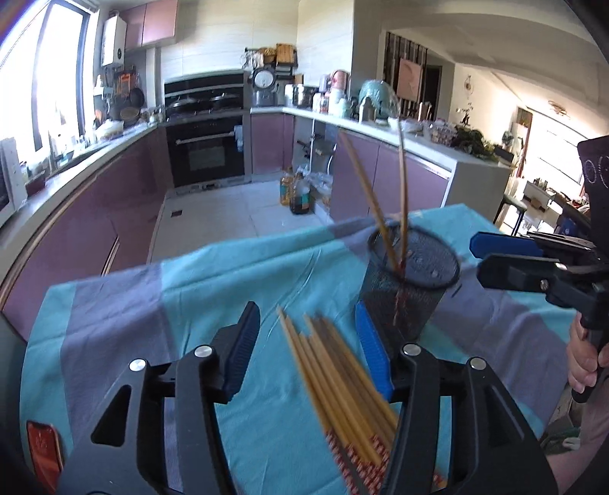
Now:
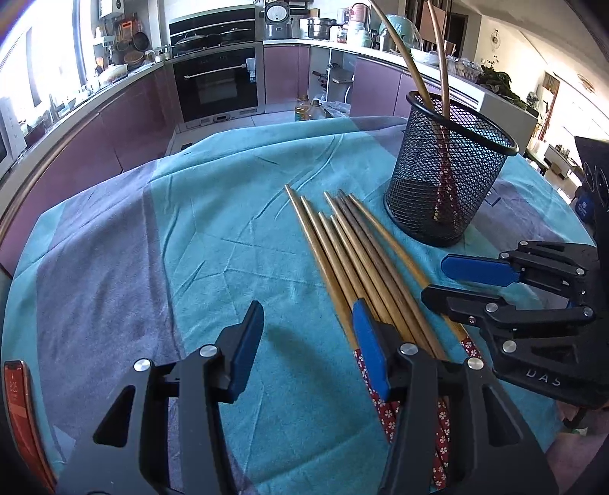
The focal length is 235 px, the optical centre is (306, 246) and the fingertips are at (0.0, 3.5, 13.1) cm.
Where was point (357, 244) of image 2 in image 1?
[329, 360]
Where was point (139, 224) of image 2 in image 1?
[157, 333]
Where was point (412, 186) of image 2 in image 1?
[378, 297]
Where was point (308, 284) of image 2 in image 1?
[294, 386]
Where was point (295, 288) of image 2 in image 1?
[285, 391]
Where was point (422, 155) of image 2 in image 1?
[385, 274]
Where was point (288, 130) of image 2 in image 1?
[278, 244]
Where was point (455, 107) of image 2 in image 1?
[413, 232]
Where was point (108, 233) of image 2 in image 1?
[131, 336]
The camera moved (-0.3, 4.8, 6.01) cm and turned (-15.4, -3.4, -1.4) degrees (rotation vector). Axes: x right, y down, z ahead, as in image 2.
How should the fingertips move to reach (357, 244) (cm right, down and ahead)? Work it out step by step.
In image 1: (329, 360)
Lens distortion: too large to triangulate
Depth by eye ≈ 15.8 cm
Right of the camera = (x - centre x) · depth / focal length = (357 - 306) · 15.8 / 235 = 3.4 cm
Down from the camera = (y - centre y) · depth / focal length = (244 - 246) · 15.8 / 235 = -0.1 cm
Offset = (right, down, depth) - fingertips = (3.4, -0.1, 15.8) - (0.0, 3.5, 13.1) = (3.4, -3.6, 2.7) cm
Is that point where the fingertips would close? no
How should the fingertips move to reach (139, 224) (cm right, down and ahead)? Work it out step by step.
In image 1: (157, 333)
Lens distortion: significant, but it mostly cancels in the depth
With the camera's turn undone = (157, 333) rotated by (15.4, 3.4, 1.4) degrees = (182, 261)
Disparity in x = 182 - 139 = 43 px
Pixels from centre = 182 - 306 = -124 px
Depth = (focal length · move right - pixels from centre · move ahead) / disparity = (235 · (-0.3) - (-124) · 6.01) / 43 = (-70.5 - (-745.24)) / 43 = 674.74 / 43 = 15.7 cm
Right of the camera ≈ -13.9 cm
Down from the camera ≈ -1.8 cm
Offset = (right, down, depth) - fingertips = (-13.9, -1.8, 15.7) - (0.0, 3.5, 13.1) = (-13.9, -5.3, 2.6) cm
Is that point where the fingertips would close? no
